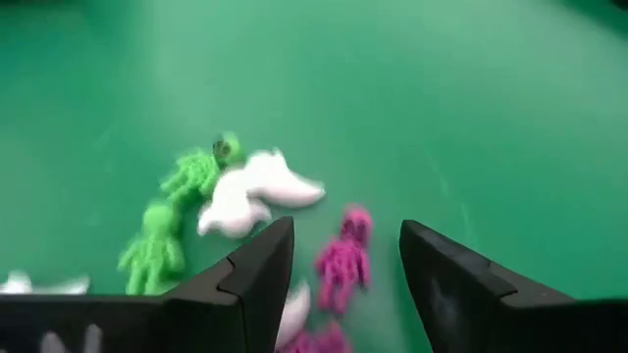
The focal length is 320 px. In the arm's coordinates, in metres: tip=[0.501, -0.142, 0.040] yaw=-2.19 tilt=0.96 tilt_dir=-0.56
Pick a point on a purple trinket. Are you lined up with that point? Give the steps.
Purple trinket: pixel (343, 257)
Spot straight below the gripper: (348, 249)
Offset right in the image ≈ -0.001 m
Offset up in the image ≈ -0.003 m
Image right, in the arm's axes = (cos(yaw), sin(yaw)) = (cos(-2.19), sin(-2.19)) = (-0.580, -0.814)
Image up, in the arm's axes = (-sin(yaw), cos(yaw)) = (0.814, -0.580)
Move = offset right * image right + offset up * image up = -0.001 * (-0.580, -0.814) + (-0.003) * (0.814, -0.580) = (-0.002, 0.003) m
Target = tip + move = (0.501, -0.142) + (-0.002, 0.003) = (0.499, -0.139) m
Length of the move = sqrt((-0.002)^2 + 0.003^2) = 0.004 m
Lined up (within 0.02 m)? 0.004 < 0.02, so yes
